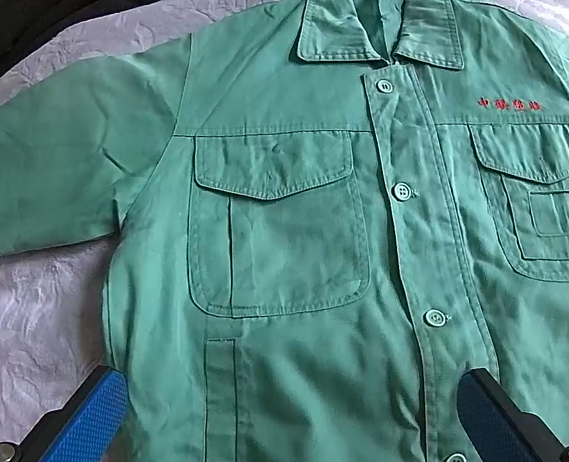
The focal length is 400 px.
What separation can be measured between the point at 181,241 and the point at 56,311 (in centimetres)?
12.6

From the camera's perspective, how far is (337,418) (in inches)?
9.00

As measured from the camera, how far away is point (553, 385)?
21.6cm

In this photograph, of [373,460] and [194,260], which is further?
[194,260]

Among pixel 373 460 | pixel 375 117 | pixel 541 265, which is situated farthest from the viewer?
pixel 375 117

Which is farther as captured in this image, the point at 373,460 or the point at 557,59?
the point at 557,59

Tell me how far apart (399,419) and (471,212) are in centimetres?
16.8

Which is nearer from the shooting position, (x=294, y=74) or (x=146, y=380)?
(x=146, y=380)

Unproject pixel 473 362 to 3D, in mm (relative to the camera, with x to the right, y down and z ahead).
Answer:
(122, 83, 225)

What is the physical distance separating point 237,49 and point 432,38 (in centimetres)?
19.7

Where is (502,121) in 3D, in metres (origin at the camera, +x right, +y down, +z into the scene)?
(0.200, -0.104, 0.317)

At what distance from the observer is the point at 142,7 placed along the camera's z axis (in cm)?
40.0

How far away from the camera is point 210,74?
350 mm

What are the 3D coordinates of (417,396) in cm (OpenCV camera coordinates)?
(8.4, 10.4, 22.4)

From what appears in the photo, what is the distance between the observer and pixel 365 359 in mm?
239

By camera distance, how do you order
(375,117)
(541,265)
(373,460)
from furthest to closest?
(375,117) → (541,265) → (373,460)

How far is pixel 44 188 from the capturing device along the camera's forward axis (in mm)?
309

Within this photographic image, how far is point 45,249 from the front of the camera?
1.010ft

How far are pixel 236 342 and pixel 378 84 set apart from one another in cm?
25.6

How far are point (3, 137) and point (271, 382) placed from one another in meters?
0.357

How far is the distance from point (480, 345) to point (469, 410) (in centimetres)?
15.8

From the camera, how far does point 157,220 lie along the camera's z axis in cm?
29.1

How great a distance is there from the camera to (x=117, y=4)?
0.401m
